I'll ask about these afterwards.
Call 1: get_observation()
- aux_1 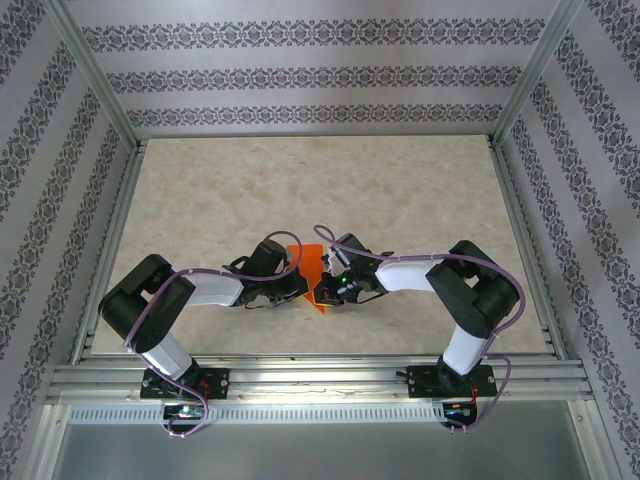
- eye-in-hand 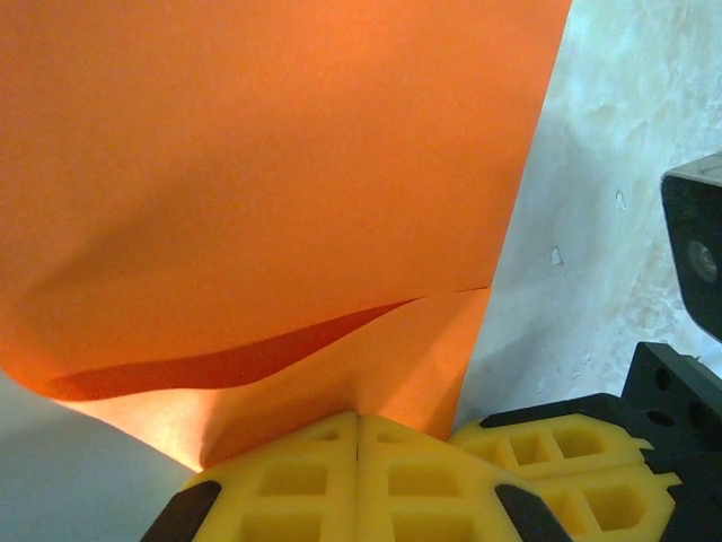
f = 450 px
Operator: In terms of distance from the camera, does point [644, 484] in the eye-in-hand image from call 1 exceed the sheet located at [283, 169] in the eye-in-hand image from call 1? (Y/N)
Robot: Y
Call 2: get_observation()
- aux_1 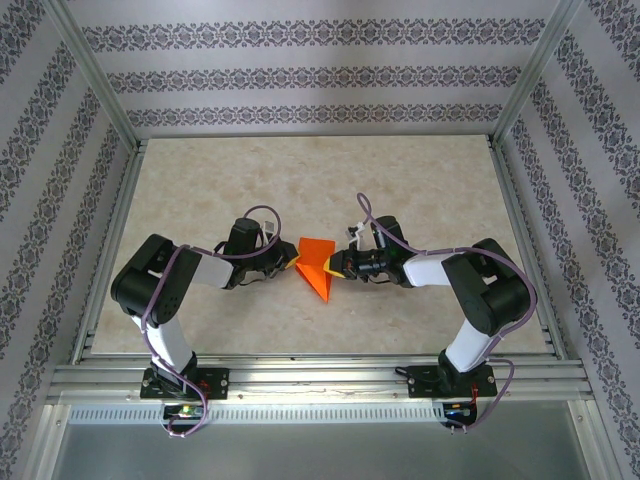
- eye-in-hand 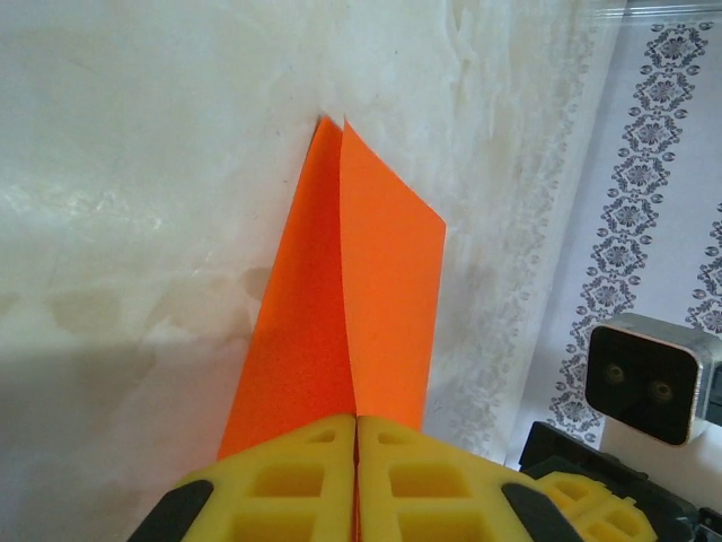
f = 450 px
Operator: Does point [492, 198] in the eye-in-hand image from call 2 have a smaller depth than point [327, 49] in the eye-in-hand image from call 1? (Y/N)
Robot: N
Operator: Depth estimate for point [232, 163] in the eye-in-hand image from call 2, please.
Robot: approx. 81 millimeters
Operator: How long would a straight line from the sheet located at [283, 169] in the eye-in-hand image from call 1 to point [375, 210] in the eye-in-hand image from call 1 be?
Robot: approx. 21 millimeters
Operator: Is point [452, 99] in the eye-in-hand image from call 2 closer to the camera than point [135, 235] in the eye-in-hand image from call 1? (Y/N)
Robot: N
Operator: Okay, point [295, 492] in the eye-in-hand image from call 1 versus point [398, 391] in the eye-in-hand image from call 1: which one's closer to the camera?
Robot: point [295, 492] in the eye-in-hand image from call 1
